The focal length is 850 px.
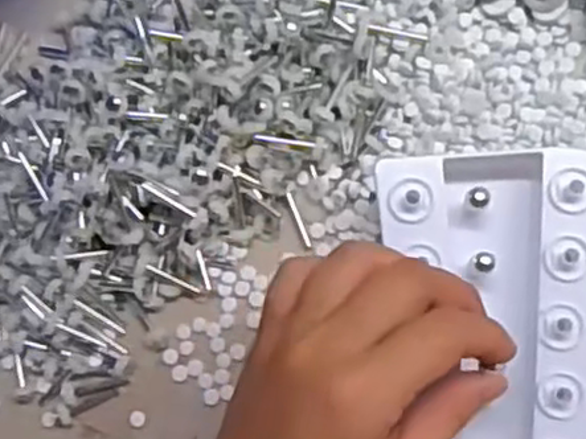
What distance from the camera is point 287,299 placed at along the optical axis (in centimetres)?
32.1

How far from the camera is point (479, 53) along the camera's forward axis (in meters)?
0.400

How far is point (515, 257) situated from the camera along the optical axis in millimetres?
375

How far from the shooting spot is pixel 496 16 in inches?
15.82

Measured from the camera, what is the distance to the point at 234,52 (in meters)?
0.405

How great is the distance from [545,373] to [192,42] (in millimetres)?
213

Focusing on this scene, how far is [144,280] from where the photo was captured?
40.0cm

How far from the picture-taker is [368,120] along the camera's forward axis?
0.400 meters

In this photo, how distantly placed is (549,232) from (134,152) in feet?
0.616

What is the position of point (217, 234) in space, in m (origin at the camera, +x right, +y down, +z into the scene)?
(-0.035, 0.008, 0.399)

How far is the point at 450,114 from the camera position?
393 mm

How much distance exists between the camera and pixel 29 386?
40.6cm

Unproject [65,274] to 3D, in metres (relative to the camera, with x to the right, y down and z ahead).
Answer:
(-0.108, 0.027, 0.403)

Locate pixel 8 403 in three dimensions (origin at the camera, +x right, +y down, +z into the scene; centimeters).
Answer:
(-13.9, 9.0, 40.7)

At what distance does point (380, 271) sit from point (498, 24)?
156 mm

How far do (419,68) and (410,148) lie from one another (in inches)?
1.45
